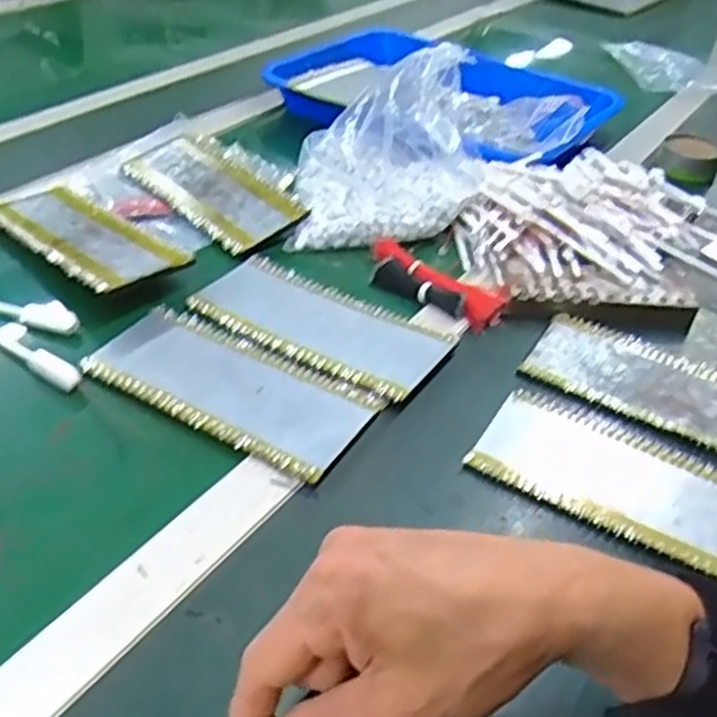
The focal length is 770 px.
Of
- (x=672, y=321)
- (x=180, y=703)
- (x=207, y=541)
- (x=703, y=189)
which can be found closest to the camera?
(x=180, y=703)

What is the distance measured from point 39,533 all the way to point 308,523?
15.0 centimetres

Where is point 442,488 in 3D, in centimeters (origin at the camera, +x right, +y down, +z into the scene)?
(5.2, 8.1, 47.5)

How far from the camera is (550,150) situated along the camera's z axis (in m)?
0.763

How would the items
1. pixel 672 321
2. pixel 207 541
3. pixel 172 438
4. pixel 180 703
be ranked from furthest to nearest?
1. pixel 672 321
2. pixel 172 438
3. pixel 207 541
4. pixel 180 703

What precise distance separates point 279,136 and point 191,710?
68.1cm

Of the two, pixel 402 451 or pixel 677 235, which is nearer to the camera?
pixel 402 451

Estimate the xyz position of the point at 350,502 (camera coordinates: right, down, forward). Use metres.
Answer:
(-0.005, 0.087, 0.461)

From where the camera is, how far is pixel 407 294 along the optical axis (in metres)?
0.624

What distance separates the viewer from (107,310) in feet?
1.945

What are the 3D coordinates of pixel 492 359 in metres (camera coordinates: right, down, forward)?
(0.100, 0.001, 0.570)

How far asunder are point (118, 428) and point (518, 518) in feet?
0.846

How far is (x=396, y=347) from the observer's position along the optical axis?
0.560 metres

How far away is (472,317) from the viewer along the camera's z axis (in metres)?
0.603

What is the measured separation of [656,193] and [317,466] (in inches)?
18.50

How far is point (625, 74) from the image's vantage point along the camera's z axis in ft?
3.559

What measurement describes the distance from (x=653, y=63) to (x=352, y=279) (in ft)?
2.201

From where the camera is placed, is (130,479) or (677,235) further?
(677,235)

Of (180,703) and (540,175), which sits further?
(540,175)

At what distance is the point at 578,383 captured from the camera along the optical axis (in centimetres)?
54.4

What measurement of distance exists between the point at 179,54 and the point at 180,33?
4.7 centimetres

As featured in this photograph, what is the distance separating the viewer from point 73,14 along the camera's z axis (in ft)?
4.006

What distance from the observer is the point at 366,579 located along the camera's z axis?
0.280 m
